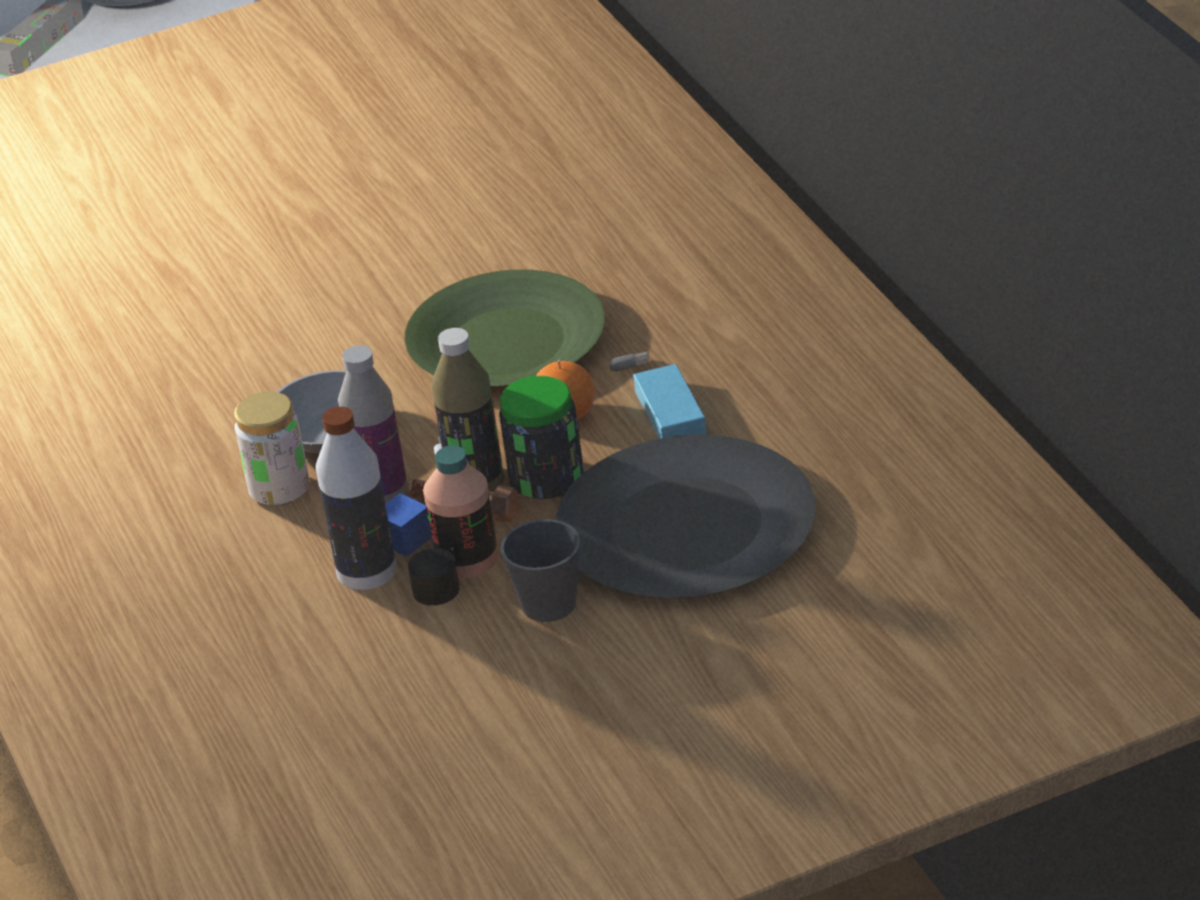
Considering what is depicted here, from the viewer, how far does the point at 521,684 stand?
3194mm

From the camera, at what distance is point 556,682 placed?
3191 millimetres

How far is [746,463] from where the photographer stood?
3414mm

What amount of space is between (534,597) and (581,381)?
332 mm

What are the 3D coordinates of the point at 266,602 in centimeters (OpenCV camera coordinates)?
(-33.3, 15.2, 333.4)

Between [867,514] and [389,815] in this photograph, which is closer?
[389,815]

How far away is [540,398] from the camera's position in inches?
132.98

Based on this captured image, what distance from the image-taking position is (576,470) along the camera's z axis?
3.415m

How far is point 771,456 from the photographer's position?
3413mm

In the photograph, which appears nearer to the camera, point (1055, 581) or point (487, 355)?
point (1055, 581)

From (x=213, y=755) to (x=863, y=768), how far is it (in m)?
0.615

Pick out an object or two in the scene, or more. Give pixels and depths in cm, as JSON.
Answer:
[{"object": "plate", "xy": [687, 515], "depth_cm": 336.9}, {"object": "cube", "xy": [407, 524], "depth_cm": 335.2}]

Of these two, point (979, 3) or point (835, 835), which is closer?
point (835, 835)

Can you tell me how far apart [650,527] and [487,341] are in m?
0.391

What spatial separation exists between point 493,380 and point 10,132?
88.1 cm

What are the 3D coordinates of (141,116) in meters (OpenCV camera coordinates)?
(-0.565, -0.411, 4.121)

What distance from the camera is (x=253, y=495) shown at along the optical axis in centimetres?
345.8

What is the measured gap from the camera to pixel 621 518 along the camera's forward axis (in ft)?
11.076
